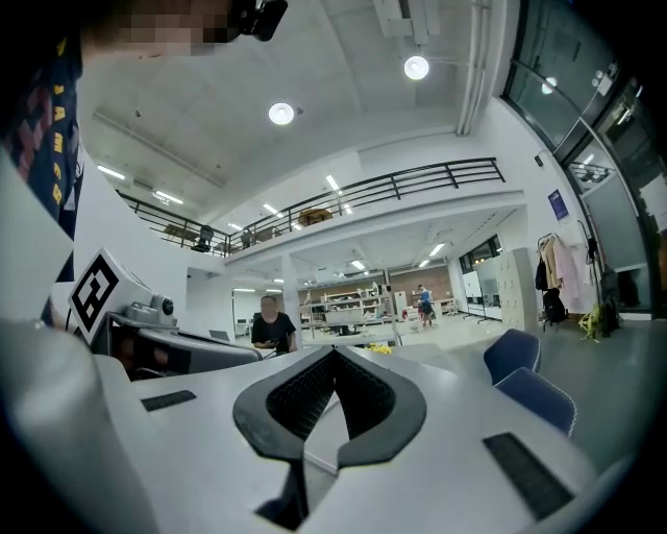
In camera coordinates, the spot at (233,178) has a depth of 429.2 cm.
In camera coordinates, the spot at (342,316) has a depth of 303.9 cm.
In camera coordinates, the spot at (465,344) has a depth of 264.1 cm.
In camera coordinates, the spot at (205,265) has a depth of 368.0 cm.
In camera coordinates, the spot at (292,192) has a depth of 560.5 cm.
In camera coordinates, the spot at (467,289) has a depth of 474.8 cm.
